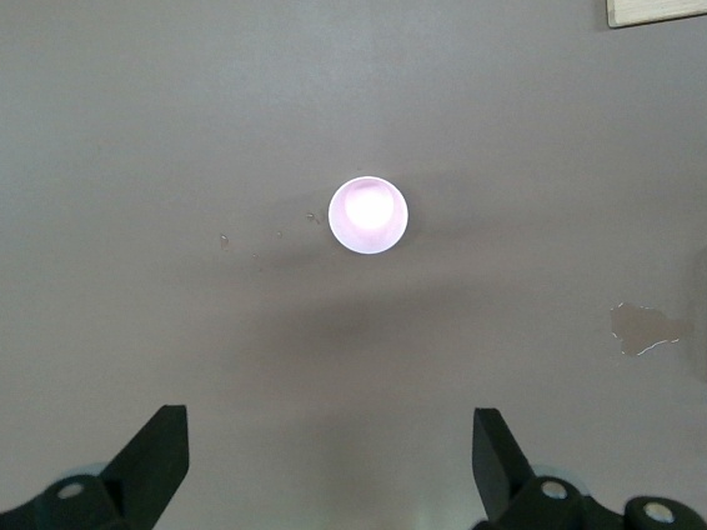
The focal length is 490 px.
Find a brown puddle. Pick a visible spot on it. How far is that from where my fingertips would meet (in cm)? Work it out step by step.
Where the fingertips would meet: pixel (333, 418), depth ≈ 16.4 cm
Brown puddle: pixel (641, 329), depth ≈ 58.3 cm
Forward = object depth − fingertip depth = 58.3 − 16.4 = 41.9 cm
Right of the fingertips ≈ 34.7 cm
Down from the fingertips ≈ 5.2 cm
Distance = √(forward² + right² + down²) = √(41.9² + 34.7² + 5.2²) = 54.7 cm
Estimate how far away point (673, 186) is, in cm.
54.9
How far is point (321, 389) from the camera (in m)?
0.595
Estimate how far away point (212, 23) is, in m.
0.510
